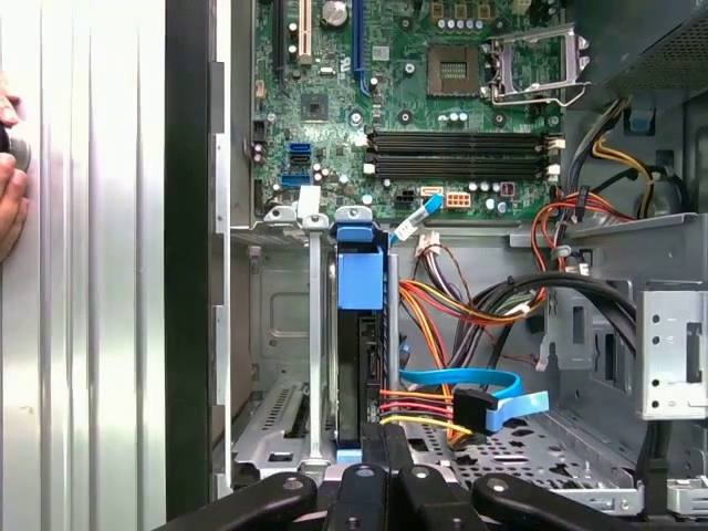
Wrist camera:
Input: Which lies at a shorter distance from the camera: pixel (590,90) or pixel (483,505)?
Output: Pixel (483,505), it seems.
